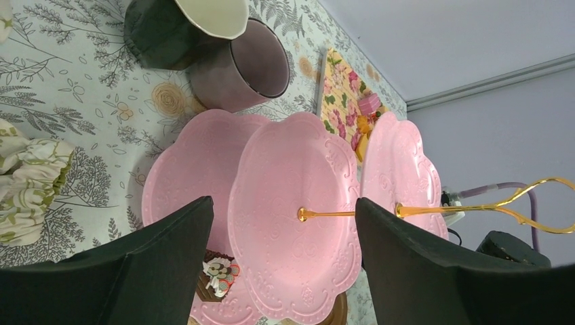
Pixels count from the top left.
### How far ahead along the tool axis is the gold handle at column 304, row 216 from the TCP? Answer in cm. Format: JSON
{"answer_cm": 6.3}

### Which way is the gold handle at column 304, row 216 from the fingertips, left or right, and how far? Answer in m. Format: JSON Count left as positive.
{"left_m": -0.018}

